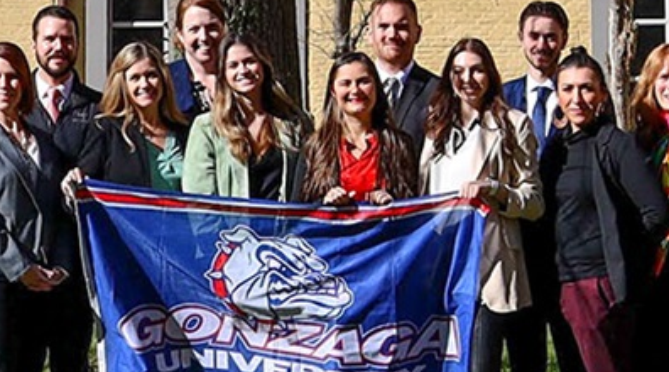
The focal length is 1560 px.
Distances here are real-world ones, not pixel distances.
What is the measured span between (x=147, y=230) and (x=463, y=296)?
1.51 meters

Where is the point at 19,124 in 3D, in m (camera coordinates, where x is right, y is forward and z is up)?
(-1.48, 7.37, 0.29)

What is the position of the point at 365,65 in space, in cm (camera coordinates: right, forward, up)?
(14, 704, 54)

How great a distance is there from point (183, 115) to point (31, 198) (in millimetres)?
898

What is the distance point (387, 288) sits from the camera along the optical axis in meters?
7.18

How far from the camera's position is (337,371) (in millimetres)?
7216

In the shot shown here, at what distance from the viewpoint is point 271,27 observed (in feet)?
30.8

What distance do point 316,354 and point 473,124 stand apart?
1.30 m

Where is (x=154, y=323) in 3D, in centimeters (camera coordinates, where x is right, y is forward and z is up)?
(-84, 733, -65)

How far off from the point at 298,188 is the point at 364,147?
0.37 m

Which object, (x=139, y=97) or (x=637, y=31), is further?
(x=637, y=31)

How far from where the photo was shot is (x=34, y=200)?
723 cm

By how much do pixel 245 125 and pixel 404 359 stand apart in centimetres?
132

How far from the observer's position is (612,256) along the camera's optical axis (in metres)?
6.83

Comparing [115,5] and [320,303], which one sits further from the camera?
[115,5]

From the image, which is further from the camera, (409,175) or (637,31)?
(637,31)

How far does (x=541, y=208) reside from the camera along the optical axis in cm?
694

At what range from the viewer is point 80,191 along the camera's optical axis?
7241mm

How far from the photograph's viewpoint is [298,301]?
286 inches

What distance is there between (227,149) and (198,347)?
0.94 m

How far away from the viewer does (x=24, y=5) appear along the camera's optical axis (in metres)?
22.3
